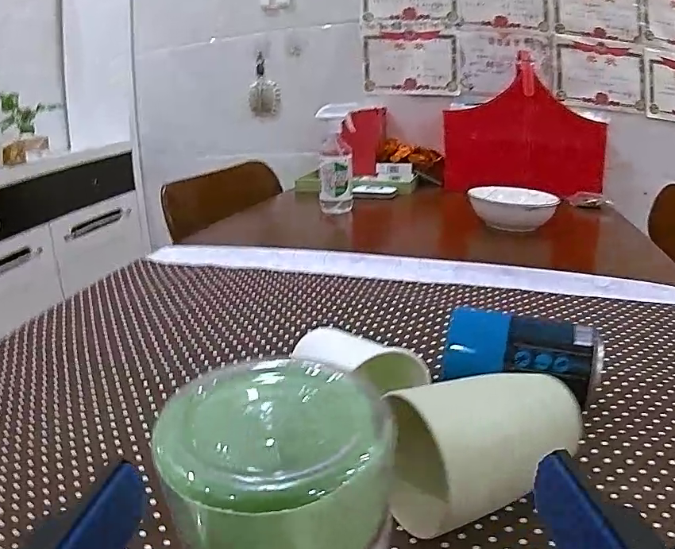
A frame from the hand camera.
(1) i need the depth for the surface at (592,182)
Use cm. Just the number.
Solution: 107.9
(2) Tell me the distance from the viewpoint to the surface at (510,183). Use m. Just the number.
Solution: 1.146
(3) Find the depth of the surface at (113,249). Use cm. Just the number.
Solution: 156.1
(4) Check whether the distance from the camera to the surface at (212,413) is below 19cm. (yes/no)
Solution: yes
